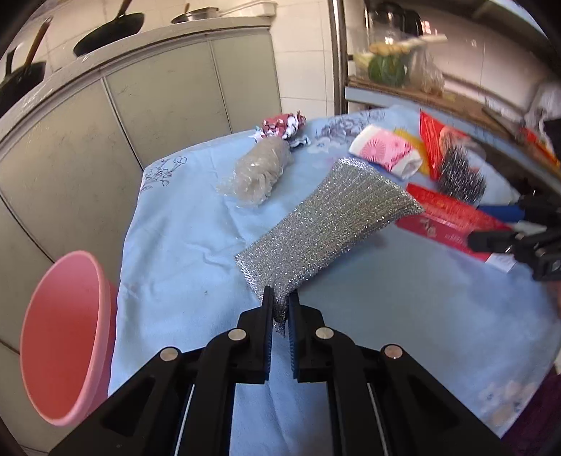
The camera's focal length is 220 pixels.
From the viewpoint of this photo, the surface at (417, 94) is 392 mm away.
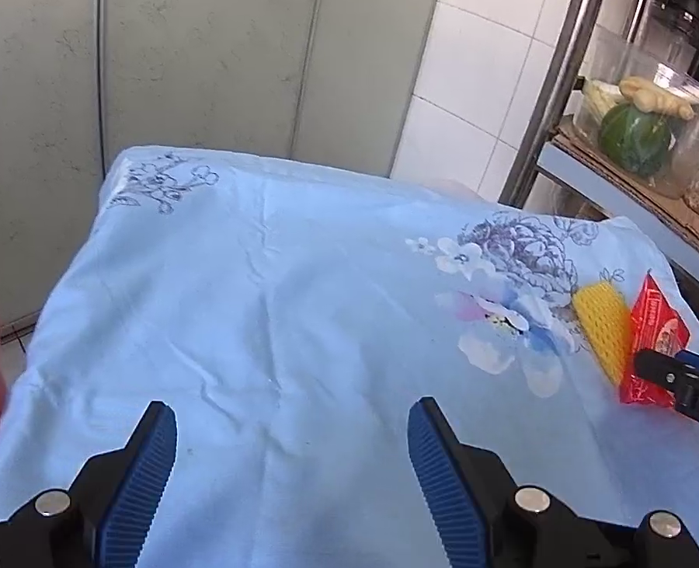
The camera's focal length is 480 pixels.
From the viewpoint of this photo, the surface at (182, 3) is 579 mm away.
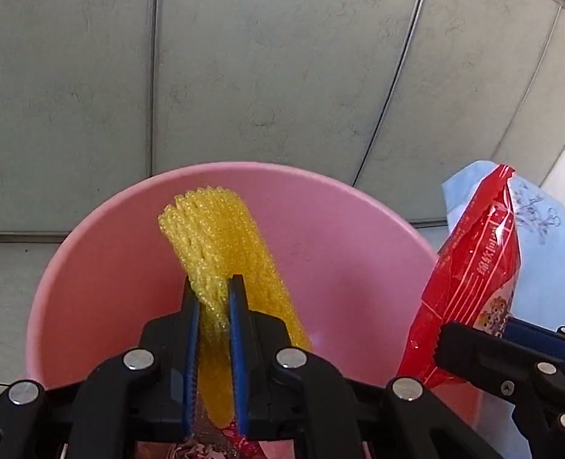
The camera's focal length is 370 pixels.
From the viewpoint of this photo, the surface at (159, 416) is 67 mm away.
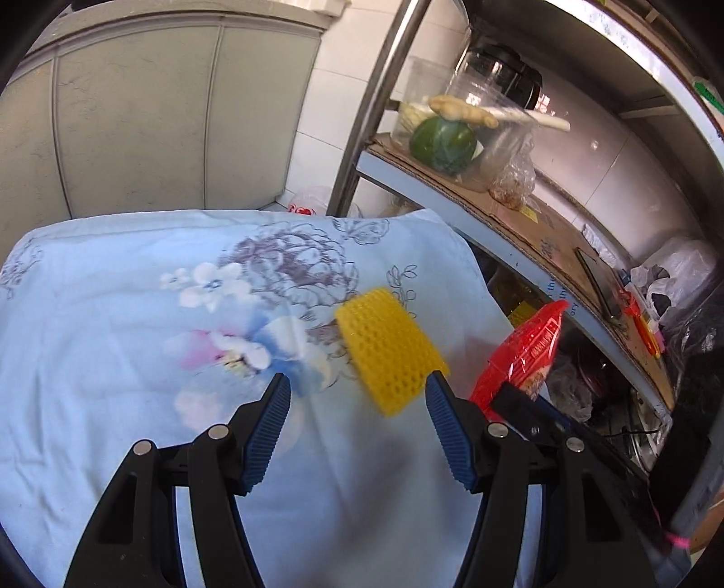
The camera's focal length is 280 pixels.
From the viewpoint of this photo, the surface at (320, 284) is 215 mm away.
